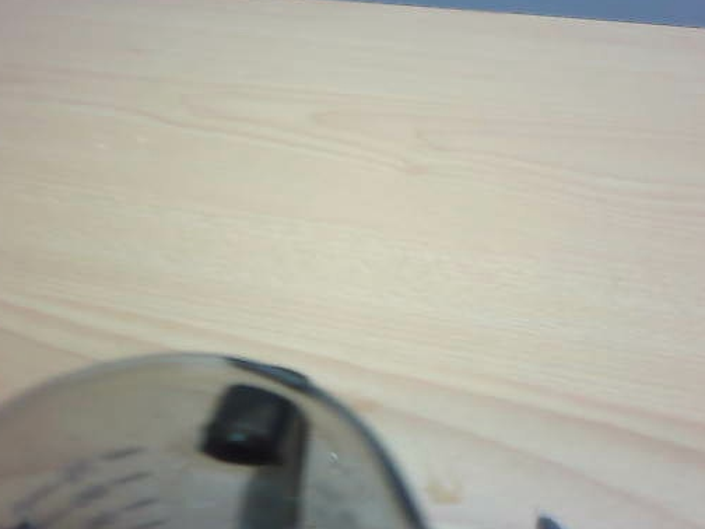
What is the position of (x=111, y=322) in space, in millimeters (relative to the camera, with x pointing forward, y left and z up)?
(182, 69, -17)

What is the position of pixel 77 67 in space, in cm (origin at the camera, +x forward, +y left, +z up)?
(34.3, 14.7, 10.5)

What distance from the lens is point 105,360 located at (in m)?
0.169

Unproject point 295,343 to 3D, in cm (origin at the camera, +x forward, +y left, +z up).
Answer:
(17.6, 1.6, -2.2)

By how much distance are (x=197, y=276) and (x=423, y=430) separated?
0.291ft

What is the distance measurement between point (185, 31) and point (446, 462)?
0.335 metres

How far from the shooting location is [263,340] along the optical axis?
176 mm

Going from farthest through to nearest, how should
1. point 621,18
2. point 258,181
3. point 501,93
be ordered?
point 621,18 → point 501,93 → point 258,181

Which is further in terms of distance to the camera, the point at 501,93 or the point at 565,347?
the point at 501,93

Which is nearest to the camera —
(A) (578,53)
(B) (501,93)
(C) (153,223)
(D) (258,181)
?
(C) (153,223)

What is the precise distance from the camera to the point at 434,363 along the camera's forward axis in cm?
17.1

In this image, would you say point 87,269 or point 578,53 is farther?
point 578,53

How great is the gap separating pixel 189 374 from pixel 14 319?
0.189ft

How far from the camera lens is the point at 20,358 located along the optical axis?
16.9 centimetres

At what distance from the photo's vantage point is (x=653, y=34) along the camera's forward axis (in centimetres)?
40.3

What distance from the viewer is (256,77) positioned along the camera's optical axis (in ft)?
1.100

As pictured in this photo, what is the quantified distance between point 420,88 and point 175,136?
0.415 ft

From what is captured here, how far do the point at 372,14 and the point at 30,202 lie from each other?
0.902 feet

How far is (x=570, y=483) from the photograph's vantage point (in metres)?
0.142

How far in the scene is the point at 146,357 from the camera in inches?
6.72

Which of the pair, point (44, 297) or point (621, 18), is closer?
point (44, 297)

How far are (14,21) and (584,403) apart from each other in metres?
0.410

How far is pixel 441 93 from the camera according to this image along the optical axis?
323 millimetres
